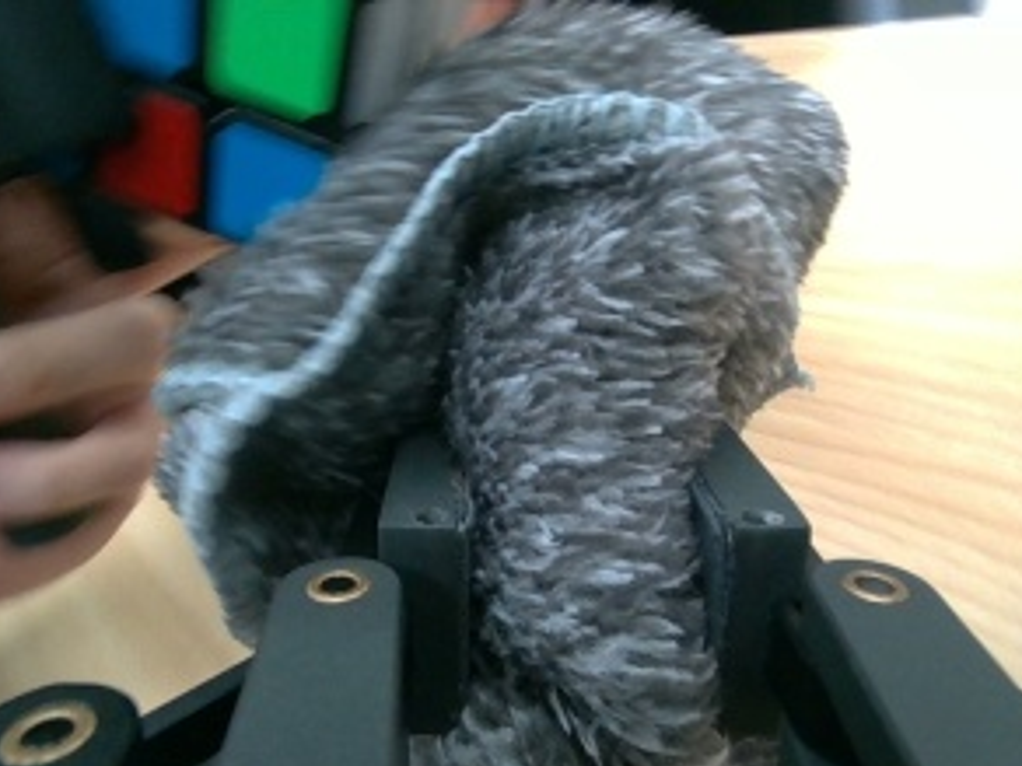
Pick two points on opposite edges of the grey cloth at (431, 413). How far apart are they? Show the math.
Actual span ≈ 6.5 cm
Opposite edges: (158, 393), (717, 435)
Span in the image = √((717 - 158)² + (435 - 393)²) = 561 px
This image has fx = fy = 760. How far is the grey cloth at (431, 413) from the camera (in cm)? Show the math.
Distance = focal length × actual span / span in the image = 760 × 6.5 / 561 = 8.8 cm
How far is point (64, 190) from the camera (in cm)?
17.0
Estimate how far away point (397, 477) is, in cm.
8.3
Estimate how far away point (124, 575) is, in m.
0.315
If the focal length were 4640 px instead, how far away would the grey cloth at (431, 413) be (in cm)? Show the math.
Distance = focal length × actual span / span in the image = 4640 × 6.5 / 561 = 53.8 cm
